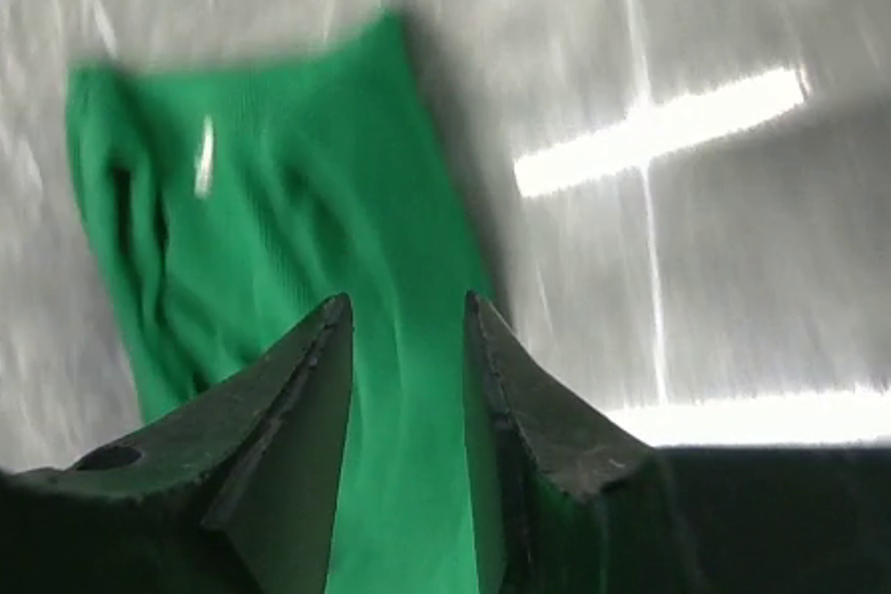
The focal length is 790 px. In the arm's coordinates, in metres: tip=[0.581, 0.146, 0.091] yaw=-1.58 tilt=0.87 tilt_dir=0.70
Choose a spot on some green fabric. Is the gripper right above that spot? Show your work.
Green fabric: at (329, 198)
Going straight down, the gripper lands at: (572, 240)
Gap right in the image ≈ -0.071 m
Gap up in the image ≈ 0.003 m
Image right, in the arm's axes = (cos(yaw), sin(yaw)) = (cos(-1.58), sin(-1.58)) = (-0.009, -1.000)
Image up, in the arm's axes = (-sin(yaw), cos(yaw)) = (1.000, -0.009)
Move = gap right * image right + gap up * image up = -0.071 * (-0.009, -1.000) + 0.003 * (1.000, -0.009) = (0.004, 0.071) m
Target = tip + move = (0.581, 0.146) + (0.004, 0.071) = (0.585, 0.217) m
Length of the move = sqrt(0.004^2 + 0.071^2) = 0.071 m
Lined up (within 0.02 m)? 0.071 >= 0.02, so no
